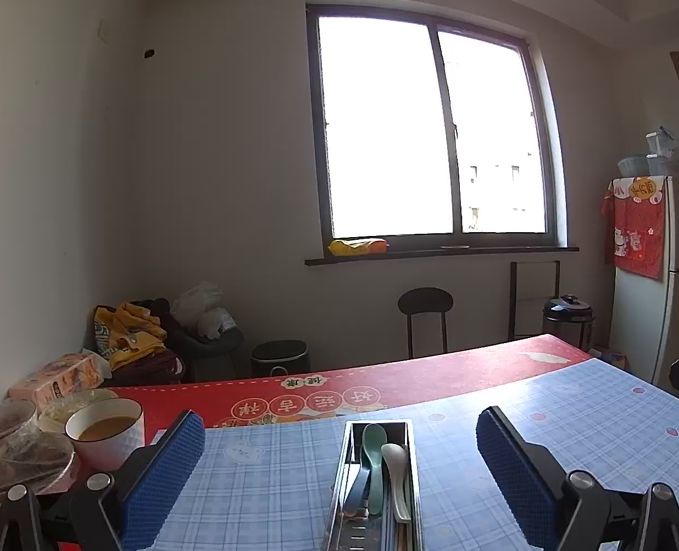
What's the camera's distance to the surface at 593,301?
About 171.4 centimeters.
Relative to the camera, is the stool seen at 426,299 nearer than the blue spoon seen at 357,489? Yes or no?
No.
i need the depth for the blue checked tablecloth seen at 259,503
Roughly 34.5 centimeters.
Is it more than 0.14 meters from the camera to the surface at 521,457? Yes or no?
No.
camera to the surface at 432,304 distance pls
Around 145.6 centimeters.
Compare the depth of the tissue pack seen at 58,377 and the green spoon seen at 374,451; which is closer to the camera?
The closer one is the green spoon.
